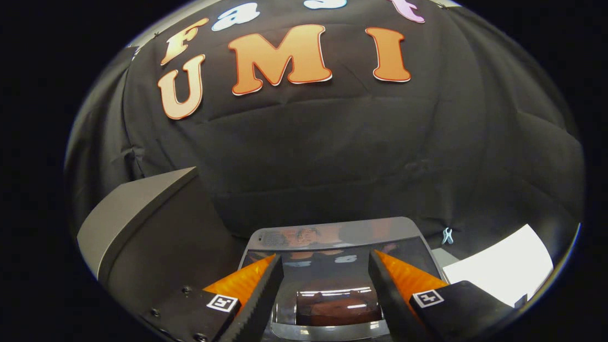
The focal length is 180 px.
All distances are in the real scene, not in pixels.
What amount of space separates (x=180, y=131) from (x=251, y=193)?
0.503 meters

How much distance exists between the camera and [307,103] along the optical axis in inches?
23.66

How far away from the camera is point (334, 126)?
2.087 ft

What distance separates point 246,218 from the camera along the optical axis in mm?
868

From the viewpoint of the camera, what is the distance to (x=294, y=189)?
0.768 meters

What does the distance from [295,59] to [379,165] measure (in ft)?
1.944

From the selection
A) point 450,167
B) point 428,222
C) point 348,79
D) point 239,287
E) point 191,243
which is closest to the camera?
point 239,287

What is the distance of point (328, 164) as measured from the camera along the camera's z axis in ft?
2.315

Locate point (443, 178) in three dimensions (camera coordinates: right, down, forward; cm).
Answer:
(71.1, 3.4, 70.0)

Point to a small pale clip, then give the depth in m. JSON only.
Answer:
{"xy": [447, 235], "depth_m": 0.859}

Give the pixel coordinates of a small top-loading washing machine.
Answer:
(330, 240)

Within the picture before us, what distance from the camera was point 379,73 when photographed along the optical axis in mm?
523

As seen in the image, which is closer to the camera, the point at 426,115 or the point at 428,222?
the point at 426,115

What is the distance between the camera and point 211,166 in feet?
2.435

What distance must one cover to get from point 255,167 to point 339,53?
0.626m

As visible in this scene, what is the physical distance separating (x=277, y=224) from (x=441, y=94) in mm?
1064

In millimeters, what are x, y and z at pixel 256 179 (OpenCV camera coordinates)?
(-210, 40, 757)

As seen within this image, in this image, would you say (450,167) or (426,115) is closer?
(426,115)

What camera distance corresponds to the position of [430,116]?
57.5 cm
